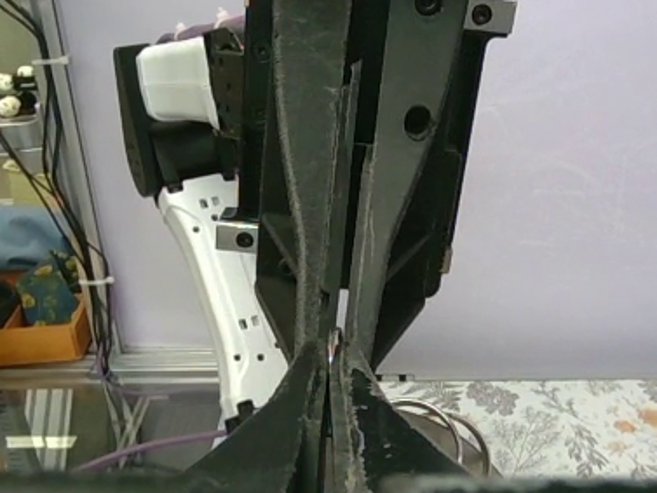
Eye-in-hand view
Seen from the camera, the spot at pixel (528,49) lies at a depth of 71.8cm.
The distance between the lens and the spot at pixel (20,446) is 72.5cm.
Seen from the camera, the spot at pixel (509,357) lies at a depth of 87.4cm.
Of the spot at pixel (281,462) and the spot at pixel (487,11), the one farther from the camera is the spot at pixel (487,11).
Between the spot at pixel (244,417) and the spot at pixel (656,128), the lens is nearest to the spot at pixel (244,417).
